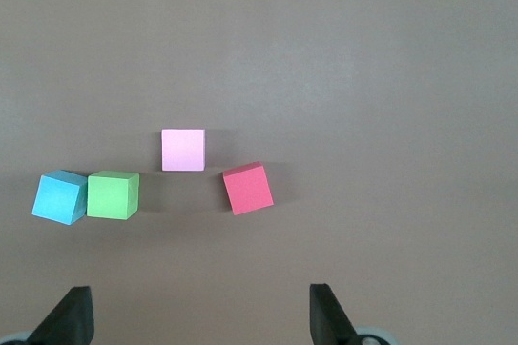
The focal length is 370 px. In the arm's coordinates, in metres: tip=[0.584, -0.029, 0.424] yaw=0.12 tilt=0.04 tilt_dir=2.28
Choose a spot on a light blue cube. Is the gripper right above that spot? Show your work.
Light blue cube: pixel (59, 202)
Where the gripper would land: (222, 171)
Offset right in the picture: about -0.236 m
Offset up in the picture: about -0.038 m
Picture right, in the arm's axes = (cos(yaw), sin(yaw)) = (cos(0.12), sin(0.12)) = (0.993, 0.120)
Picture up, in the arm's axes = (-sin(yaw), cos(yaw)) = (-0.120, 0.993)
Move = offset right * picture right + offset up * picture up = -0.236 * (0.993, 0.120) + (-0.038) * (-0.120, 0.993) = (-0.230, -0.066) m
New position = tip + move = (0.584, -0.029) + (-0.230, -0.066) = (0.354, -0.095) m
Distance to move = sqrt((-0.230)^2 + (-0.066)^2) = 0.239 m
Lined up (within 0.02 m)? 0.239 >= 0.02, so no
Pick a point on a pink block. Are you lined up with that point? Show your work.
Pink block: pixel (246, 182)
Where the gripper would land: (222, 171)
Offset right in the picture: about 0.035 m
Offset up in the picture: about -0.010 m
Picture right, in the arm's axes = (cos(yaw), sin(yaw)) = (cos(0.12), sin(0.12)) = (0.993, 0.120)
Picture up, in the arm's axes = (-sin(yaw), cos(yaw)) = (-0.120, 0.993)
Move = offset right * picture right + offset up * picture up = 0.035 * (0.993, 0.120) + (-0.010) * (-0.120, 0.993) = (0.036, -0.006) m
New position = tip + move = (0.584, -0.029) + (0.036, -0.006) = (0.620, -0.035) m
Distance to move = sqrt(0.036^2 + (-0.006)^2) = 0.036 m
Lined up (within 0.02 m)? 0.036 >= 0.02, so no
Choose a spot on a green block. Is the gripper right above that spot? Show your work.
Green block: pixel (113, 190)
Where the gripper would land: (222, 171)
Offset right in the picture: about -0.157 m
Offset up in the picture: about -0.019 m
Picture right, in the arm's axes = (cos(yaw), sin(yaw)) = (cos(0.12), sin(0.12)) = (0.993, 0.120)
Picture up, in the arm's axes = (-sin(yaw), cos(yaw)) = (-0.120, 0.993)
Move = offset right * picture right + offset up * picture up = -0.157 * (0.993, 0.120) + (-0.019) * (-0.120, 0.993) = (-0.154, -0.038) m
New position = tip + move = (0.584, -0.029) + (-0.154, -0.038) = (0.430, -0.067) m
Distance to move = sqrt((-0.154)^2 + (-0.038)^2) = 0.159 m
Lined up (within 0.02 m)? 0.159 >= 0.02, so no
